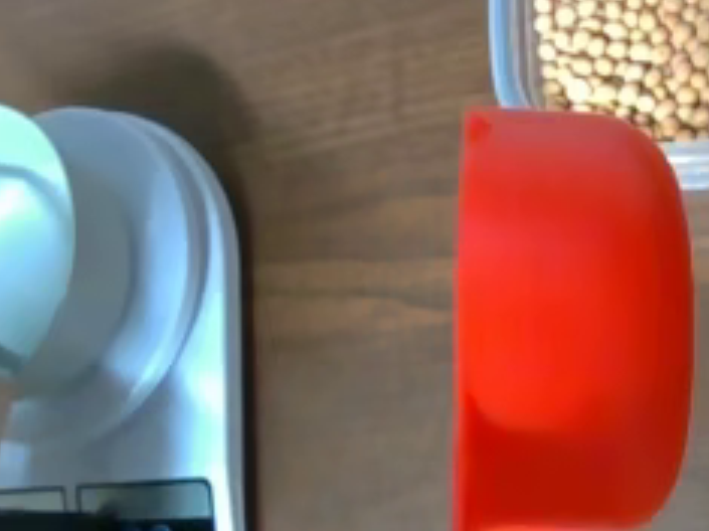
The range from the camera to the spot at pixel [435, 408] is 14.4 inches.
Straight-line distance, the spot at pixel [435, 408] to the spot at pixel [441, 285]: 1.9 inches.
Seen from the camera, the spot at pixel [402, 16] lies at a depth of 16.1 inches.
The camera sees the spot at pixel [384, 212] at a depth of 15.5 inches.
Along the camera's viewing axis, the spot at pixel [149, 297] is 15.3 inches out.
